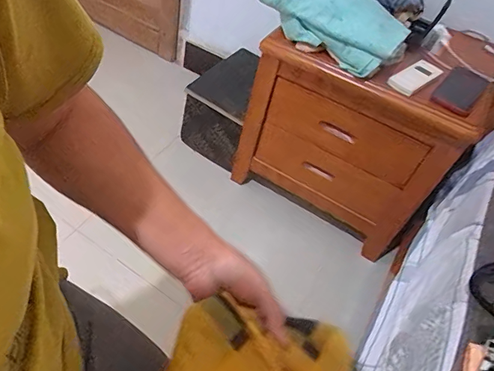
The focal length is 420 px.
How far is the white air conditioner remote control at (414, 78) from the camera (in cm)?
86.8
